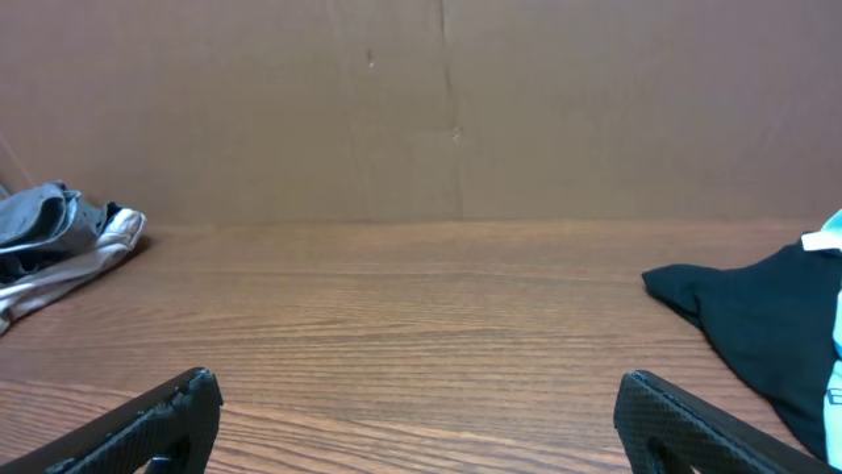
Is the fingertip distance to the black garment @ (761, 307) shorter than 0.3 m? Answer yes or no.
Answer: No
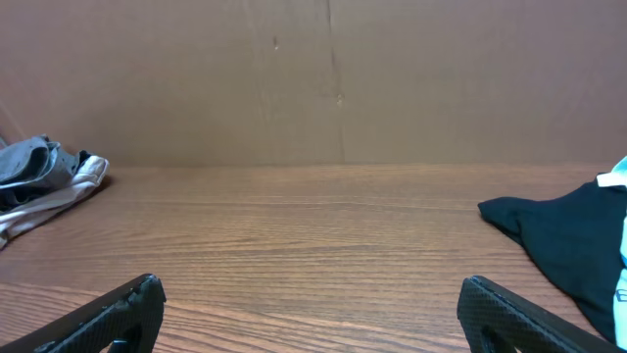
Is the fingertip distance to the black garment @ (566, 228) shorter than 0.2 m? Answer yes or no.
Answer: No
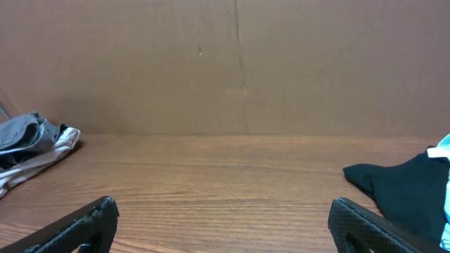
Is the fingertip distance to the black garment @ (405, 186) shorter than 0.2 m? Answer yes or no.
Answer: No
